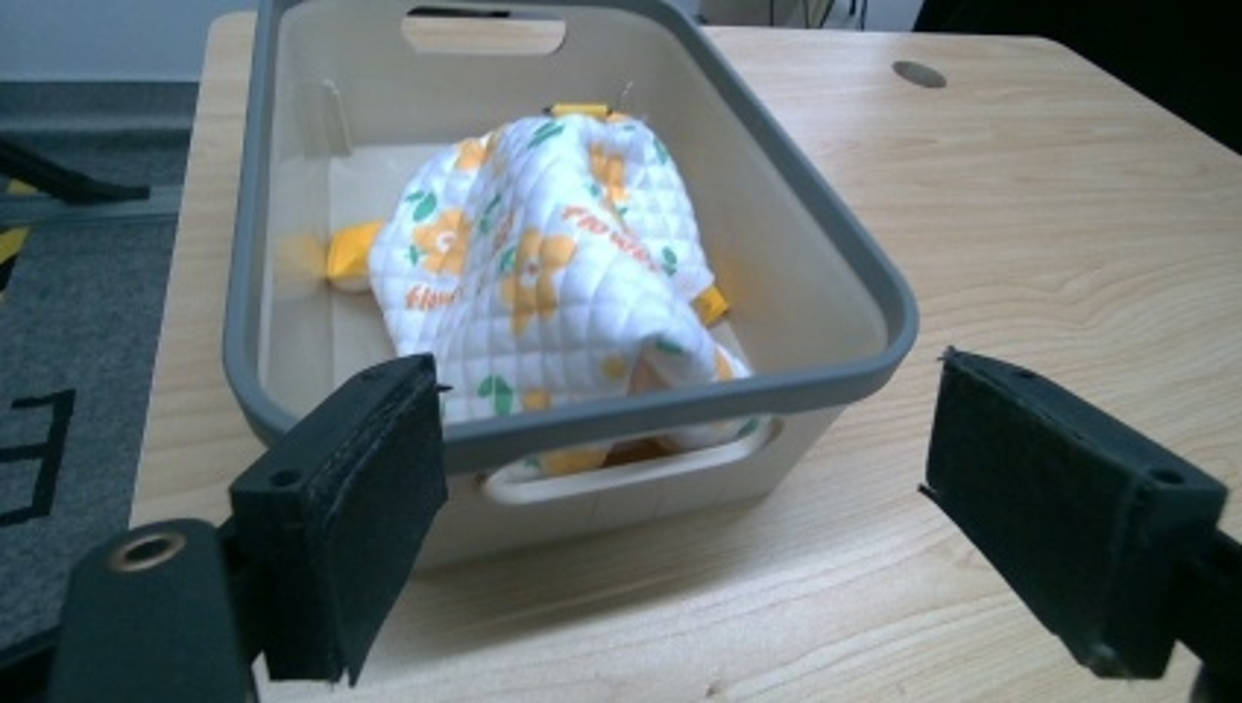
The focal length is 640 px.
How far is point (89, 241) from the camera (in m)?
1.068
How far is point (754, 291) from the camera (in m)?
0.279
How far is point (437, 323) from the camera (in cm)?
22.3
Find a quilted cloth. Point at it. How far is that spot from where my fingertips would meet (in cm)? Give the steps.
Where the fingertips would meet: pixel (675, 394), depth ~ 11.4 cm
Quilted cloth: pixel (540, 273), depth ~ 17.5 cm
Forward = object depth - fingertip depth = 17.5 - 11.4 = 6.1 cm
Right of the fingertips ~ -3.2 cm
Down from the fingertips ~ -2.9 cm
Distance = sqrt(forward**2 + right**2 + down**2) = sqrt(6.1**2 + (-3.2)**2 + (-2.9)**2) = 7.5 cm
